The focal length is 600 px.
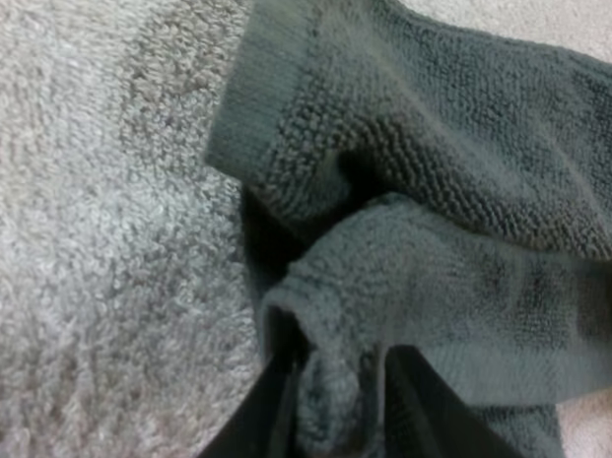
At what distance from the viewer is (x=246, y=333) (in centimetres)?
14.2

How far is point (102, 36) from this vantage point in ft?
0.416

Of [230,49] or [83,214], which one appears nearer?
[83,214]

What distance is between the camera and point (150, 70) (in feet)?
0.435

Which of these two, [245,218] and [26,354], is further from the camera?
[245,218]

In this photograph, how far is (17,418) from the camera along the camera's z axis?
0.362 ft

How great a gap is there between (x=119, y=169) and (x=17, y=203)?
21 millimetres

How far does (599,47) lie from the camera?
0.870ft

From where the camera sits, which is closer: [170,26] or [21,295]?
[21,295]

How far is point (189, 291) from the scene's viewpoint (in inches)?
5.26

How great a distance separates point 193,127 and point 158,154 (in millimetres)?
11

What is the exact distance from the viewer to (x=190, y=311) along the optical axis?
0.438ft

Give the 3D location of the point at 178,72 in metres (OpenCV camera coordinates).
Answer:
(-0.028, -0.035, 0.137)

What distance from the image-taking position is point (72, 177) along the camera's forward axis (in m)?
0.120

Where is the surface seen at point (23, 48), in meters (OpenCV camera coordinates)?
(-0.054, -0.034, 0.117)

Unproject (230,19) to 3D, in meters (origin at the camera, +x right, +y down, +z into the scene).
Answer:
(-0.018, -0.050, 0.147)

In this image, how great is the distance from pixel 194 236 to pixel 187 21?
1.94 inches

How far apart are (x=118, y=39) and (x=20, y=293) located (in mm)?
56

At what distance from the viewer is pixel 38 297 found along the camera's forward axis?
0.115 m

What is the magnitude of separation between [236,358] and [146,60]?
69 mm
